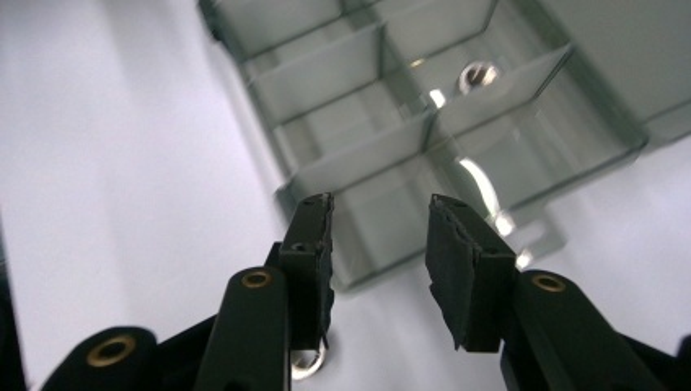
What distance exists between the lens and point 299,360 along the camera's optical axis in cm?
15.6

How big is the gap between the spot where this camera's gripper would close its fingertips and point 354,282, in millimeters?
64

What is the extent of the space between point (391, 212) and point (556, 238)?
0.077 metres

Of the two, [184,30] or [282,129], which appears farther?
[184,30]

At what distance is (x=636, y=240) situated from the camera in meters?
0.160

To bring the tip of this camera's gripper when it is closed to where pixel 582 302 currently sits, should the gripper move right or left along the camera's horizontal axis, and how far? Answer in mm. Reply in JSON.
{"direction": "right", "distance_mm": 32}

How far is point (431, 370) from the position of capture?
0.504ft

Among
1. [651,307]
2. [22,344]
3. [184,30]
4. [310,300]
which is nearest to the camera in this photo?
[310,300]

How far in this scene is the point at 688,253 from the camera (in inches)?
6.16

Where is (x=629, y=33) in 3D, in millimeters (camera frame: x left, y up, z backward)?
(-149, 84, -183)

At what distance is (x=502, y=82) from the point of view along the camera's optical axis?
0.484 feet

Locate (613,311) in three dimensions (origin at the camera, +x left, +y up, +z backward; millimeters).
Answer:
(-117, -51, -153)

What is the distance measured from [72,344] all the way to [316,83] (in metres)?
0.176

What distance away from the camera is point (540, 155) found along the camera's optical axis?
173mm

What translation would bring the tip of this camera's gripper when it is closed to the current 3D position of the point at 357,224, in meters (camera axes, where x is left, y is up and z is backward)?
(0.003, -0.008, -0.061)

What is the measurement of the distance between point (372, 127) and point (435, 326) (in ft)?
0.334

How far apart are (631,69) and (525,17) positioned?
5.9 cm

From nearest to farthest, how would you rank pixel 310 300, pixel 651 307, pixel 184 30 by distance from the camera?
pixel 310 300 → pixel 651 307 → pixel 184 30

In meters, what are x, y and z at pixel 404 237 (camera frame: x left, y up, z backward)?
(-0.029, -0.020, -0.170)

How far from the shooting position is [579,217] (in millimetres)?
165

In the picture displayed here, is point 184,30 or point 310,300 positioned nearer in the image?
point 310,300

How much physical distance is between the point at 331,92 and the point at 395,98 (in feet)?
0.111

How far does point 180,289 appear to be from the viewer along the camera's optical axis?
6.89 inches

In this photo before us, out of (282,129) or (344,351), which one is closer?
(344,351)

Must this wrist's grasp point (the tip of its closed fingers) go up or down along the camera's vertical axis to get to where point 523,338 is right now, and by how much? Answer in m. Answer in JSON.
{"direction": "down", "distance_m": 0.019}

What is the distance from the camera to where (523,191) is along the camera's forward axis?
6.67 inches

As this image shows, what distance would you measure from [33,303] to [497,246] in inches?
8.86
